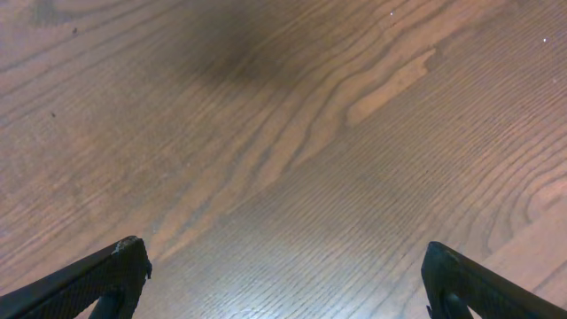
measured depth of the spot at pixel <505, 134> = 0.29 metres
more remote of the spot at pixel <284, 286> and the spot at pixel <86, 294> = The spot at pixel <284, 286>
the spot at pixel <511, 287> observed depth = 0.06 metres
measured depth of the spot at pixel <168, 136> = 0.28 metres
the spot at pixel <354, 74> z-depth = 0.29 metres
